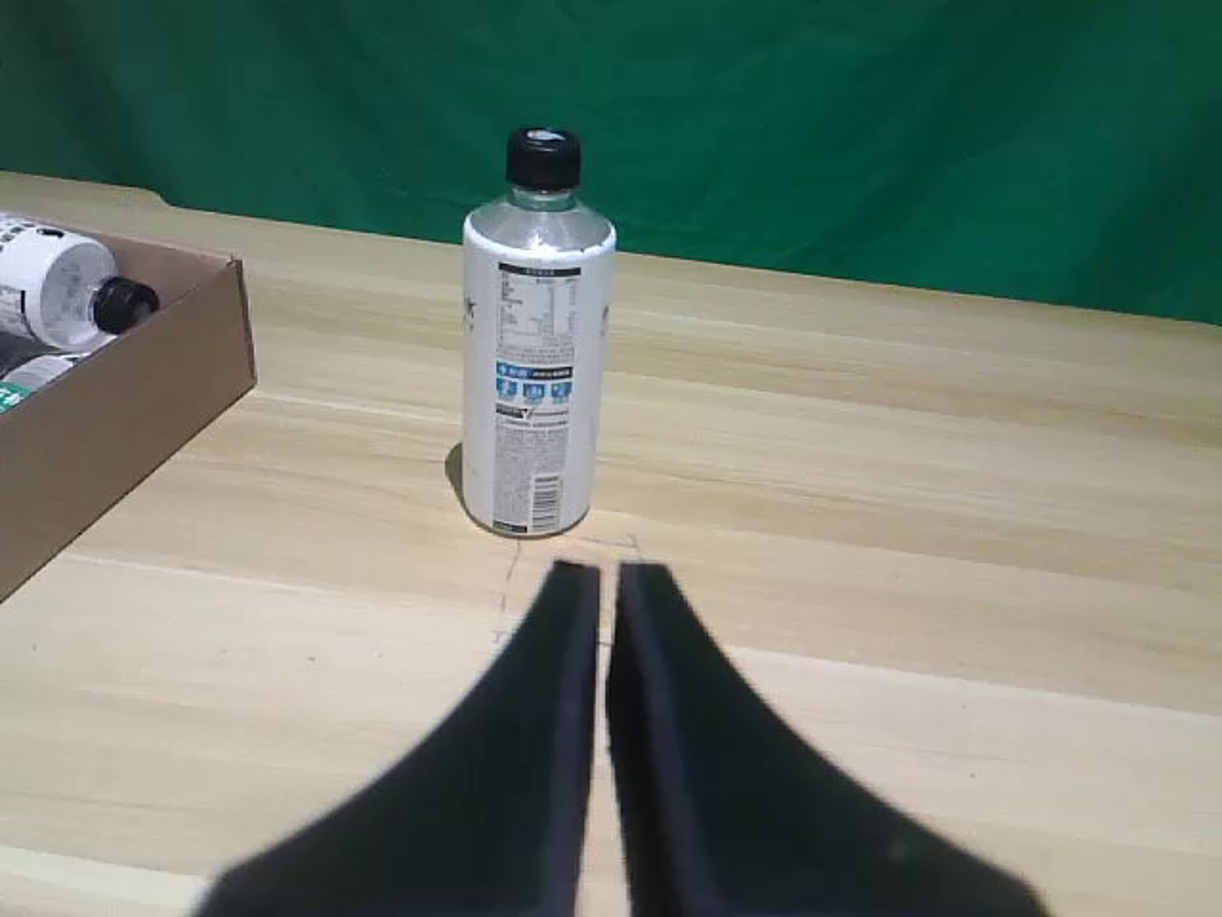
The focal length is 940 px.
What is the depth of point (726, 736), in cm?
7.9
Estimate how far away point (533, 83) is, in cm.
95.4
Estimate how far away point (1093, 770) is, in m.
0.375
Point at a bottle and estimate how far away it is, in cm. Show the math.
Position in the image: (537, 363)
Edge pixels: (530, 538), (542, 129)
Size in the image = sqrt((542 - 530)^2 + (538 - 129)^2) = 409 px
True size ≈ 19.0 cm
Depth = focal length * true size / size in the image = 940 * 19.0 / 409 = 43.7 cm
